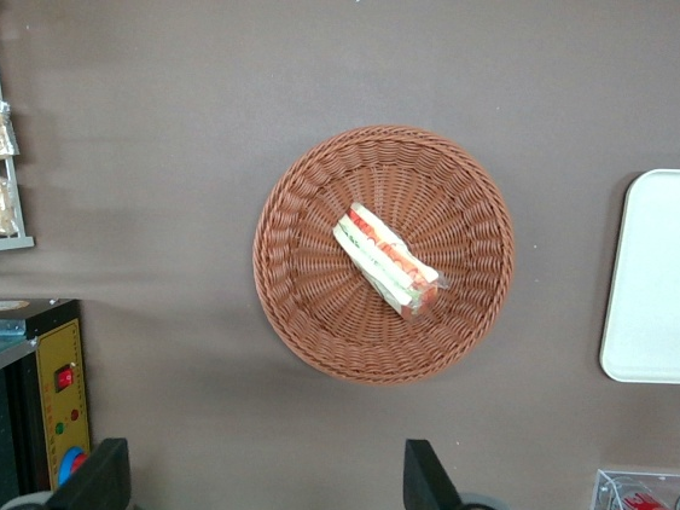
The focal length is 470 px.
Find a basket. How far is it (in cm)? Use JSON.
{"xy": [424, 186], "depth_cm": 56.0}
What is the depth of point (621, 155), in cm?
56.1
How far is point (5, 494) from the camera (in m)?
0.496
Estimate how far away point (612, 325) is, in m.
0.594
